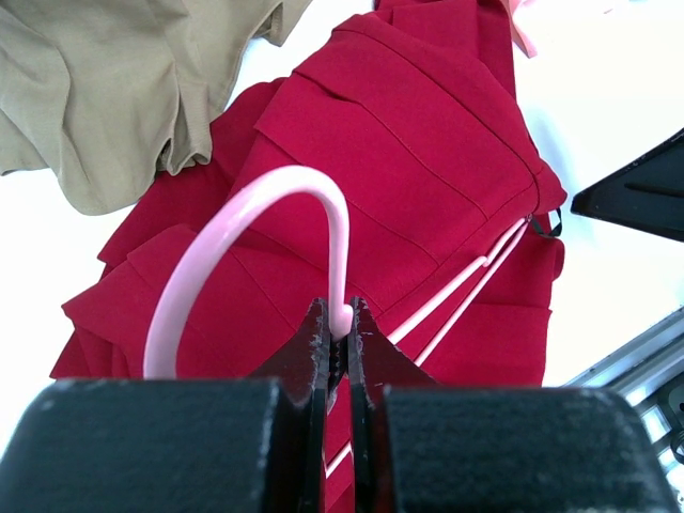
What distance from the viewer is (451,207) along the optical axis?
9.38 inches

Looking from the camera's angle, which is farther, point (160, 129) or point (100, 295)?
point (160, 129)

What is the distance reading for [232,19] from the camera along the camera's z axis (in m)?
0.326

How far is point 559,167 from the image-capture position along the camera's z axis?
359mm

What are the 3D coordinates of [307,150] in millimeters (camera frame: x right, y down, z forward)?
(-22, -64, 243)

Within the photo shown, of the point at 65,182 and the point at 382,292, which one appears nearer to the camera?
the point at 382,292

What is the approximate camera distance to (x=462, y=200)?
0.239m

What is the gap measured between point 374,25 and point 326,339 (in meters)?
0.230

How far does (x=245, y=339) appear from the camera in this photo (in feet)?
0.725

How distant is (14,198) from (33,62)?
0.288ft

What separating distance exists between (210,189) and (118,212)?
64mm

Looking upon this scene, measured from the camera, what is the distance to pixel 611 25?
0.402m

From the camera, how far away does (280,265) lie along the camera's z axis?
234 mm

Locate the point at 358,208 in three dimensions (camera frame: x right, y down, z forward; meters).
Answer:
(0.007, -0.029, 0.240)

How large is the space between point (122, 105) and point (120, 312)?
5.77 inches

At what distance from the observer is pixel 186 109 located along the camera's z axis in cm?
28.1

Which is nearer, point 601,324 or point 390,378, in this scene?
point 390,378
